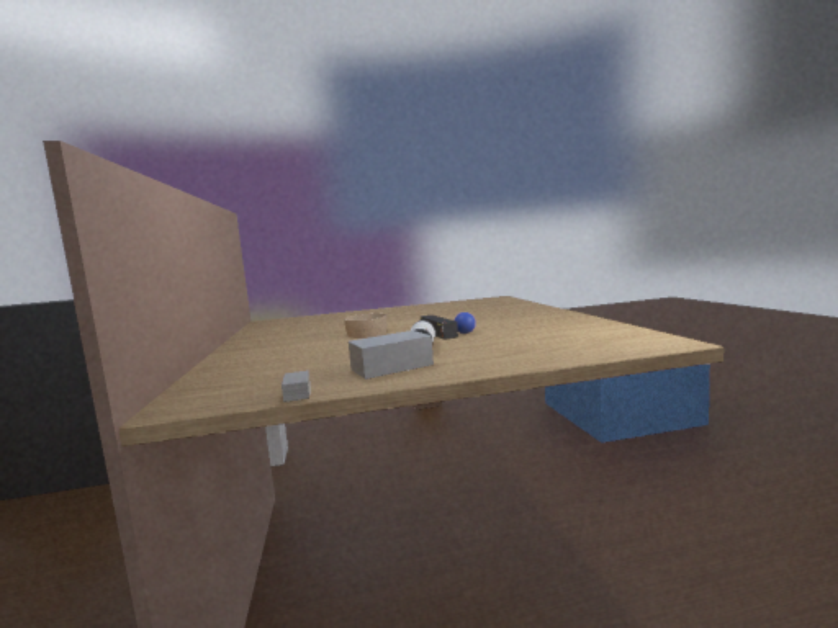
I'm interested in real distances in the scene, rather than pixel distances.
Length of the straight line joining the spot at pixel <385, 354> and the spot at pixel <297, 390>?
About 17.7 cm.
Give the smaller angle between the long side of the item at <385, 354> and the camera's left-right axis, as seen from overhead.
About 27°.
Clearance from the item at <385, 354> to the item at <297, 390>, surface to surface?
About 9.3 cm.
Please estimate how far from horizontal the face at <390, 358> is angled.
About 90°.
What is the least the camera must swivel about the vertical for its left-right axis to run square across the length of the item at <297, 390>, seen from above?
About 12°.
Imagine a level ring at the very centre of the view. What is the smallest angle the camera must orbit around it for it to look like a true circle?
About 81°.
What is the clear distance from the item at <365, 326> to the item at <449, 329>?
About 9.2 cm.
